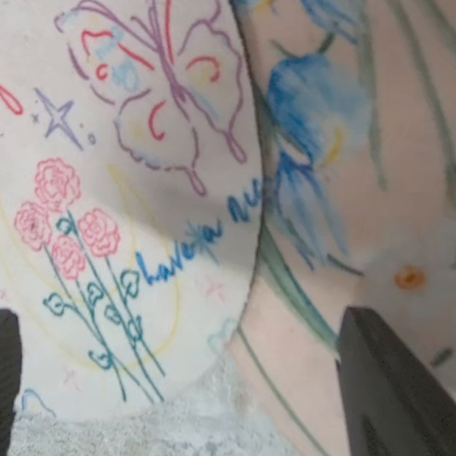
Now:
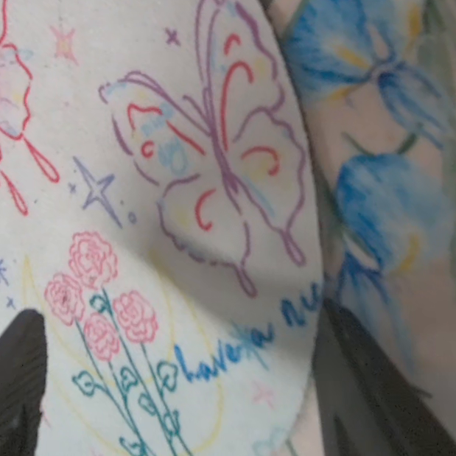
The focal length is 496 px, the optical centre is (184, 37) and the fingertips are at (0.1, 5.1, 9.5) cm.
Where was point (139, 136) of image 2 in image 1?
[94, 60]
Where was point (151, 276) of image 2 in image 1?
[111, 191]
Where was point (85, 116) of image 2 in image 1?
[43, 47]
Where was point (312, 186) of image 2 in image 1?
[249, 87]
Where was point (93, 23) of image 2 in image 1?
out of view
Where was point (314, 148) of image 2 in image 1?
[248, 53]
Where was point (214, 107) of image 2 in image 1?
[159, 24]
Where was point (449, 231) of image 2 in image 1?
[367, 119]
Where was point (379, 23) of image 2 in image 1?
out of view
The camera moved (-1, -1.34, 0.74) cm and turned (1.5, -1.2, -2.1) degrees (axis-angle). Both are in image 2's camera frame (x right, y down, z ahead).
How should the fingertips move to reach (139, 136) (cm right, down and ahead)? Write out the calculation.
In image 1: (94, 60)
Lens distortion: small, but non-square pixels can throw off triangulation
Estimated depth ≈ 11.3 cm
Right of the camera ≈ -1.0 cm
Down from the camera ≈ 2.1 cm
From the fingertips = (right, down, depth) - fingertips = (-1.0, 2.1, 11.3) - (0.1, 5.1, 9.5) = (-1.1, -3.0, 1.8) cm
Between the fingers? no
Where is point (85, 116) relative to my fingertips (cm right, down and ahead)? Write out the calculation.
In image 1: (43, 47)
Lens distortion: small, but non-square pixels can throw off triangulation
Estimated depth ≈ 12.0 cm
Right of the camera = (x - centre x) · depth / focal length = (85 - 184) · 12.0 / 496 = -2.4 cm
Down from the camera = (y - centre y) · depth / focal length = (116 - 37) · 12.0 / 496 = 1.9 cm
From the fingertips = (right, down, depth) - fingertips = (-2.4, 1.9, 12.0) - (0.1, 5.1, 9.5) = (-2.5, -3.2, 2.5) cm
Between the fingers? no
